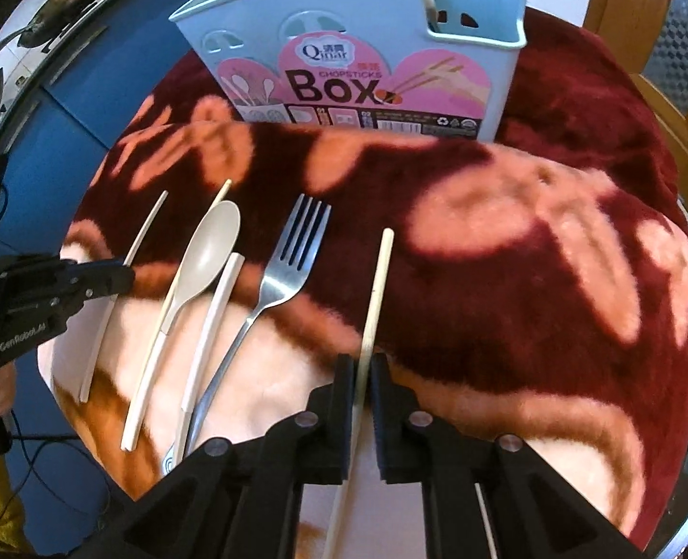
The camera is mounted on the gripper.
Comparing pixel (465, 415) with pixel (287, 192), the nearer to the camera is pixel (465, 415).
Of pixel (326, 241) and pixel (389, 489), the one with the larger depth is pixel (326, 241).
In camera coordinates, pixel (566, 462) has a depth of 8.6 centimetres.
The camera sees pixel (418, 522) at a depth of 9.4 centimetres.
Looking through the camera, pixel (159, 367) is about 14.2 centimetres away.
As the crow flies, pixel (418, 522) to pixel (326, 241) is 14.1 centimetres.
